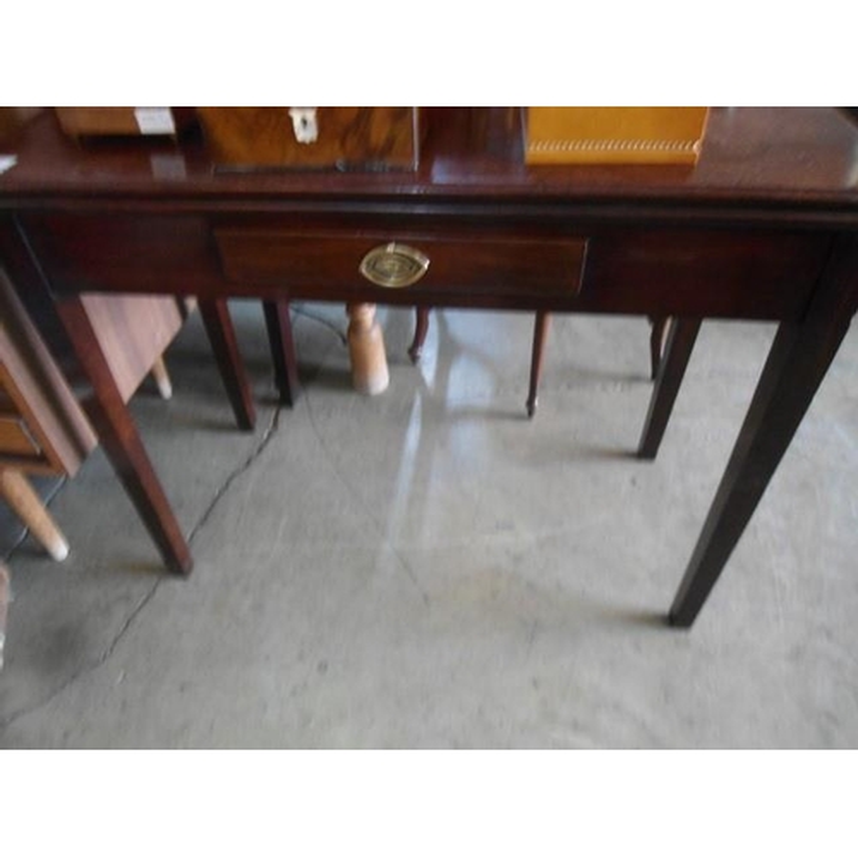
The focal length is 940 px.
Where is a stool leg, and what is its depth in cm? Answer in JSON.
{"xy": [537, 359], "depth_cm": 190.9}
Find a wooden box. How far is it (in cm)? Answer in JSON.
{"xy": [313, 138], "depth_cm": 106.6}
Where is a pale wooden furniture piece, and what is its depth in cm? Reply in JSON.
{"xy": [366, 350], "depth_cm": 202.9}
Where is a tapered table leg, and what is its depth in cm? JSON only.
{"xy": [122, 440], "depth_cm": 142.0}
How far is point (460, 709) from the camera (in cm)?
153.2
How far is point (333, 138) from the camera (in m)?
1.065
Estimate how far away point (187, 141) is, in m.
1.153
